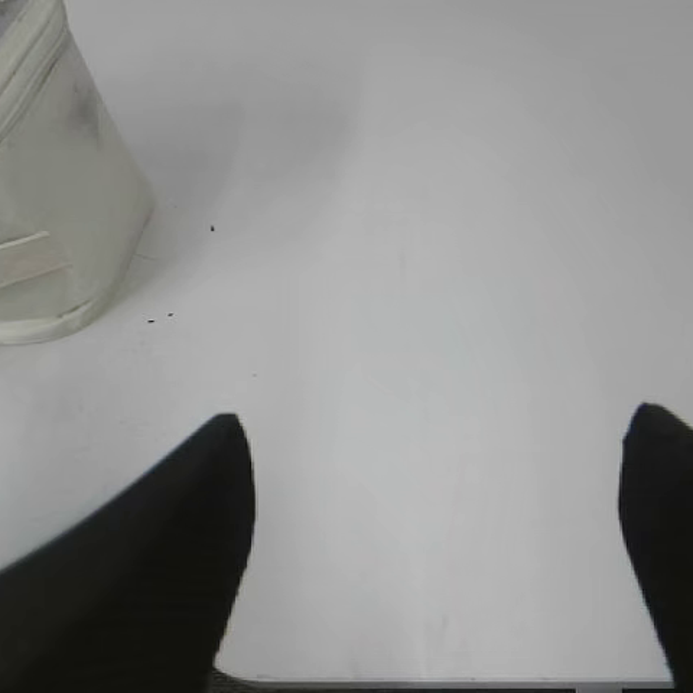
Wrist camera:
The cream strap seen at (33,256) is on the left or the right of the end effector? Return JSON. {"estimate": "left"}
